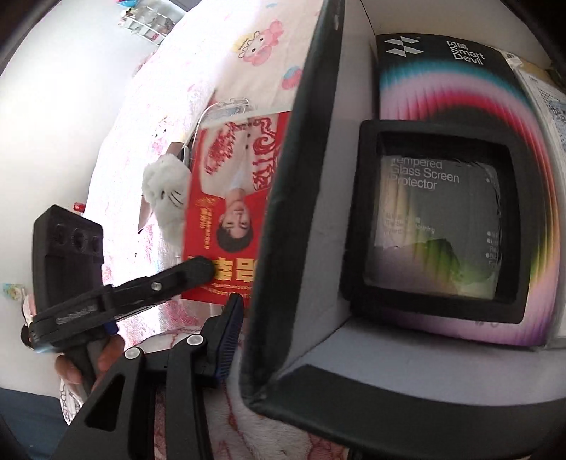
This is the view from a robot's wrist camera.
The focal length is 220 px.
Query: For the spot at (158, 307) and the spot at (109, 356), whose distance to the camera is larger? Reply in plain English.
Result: The spot at (158, 307) sits farther back.
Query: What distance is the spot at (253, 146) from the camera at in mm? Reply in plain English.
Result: About 139 mm from the camera.
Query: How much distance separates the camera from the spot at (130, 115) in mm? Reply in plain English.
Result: 447 mm from the camera.
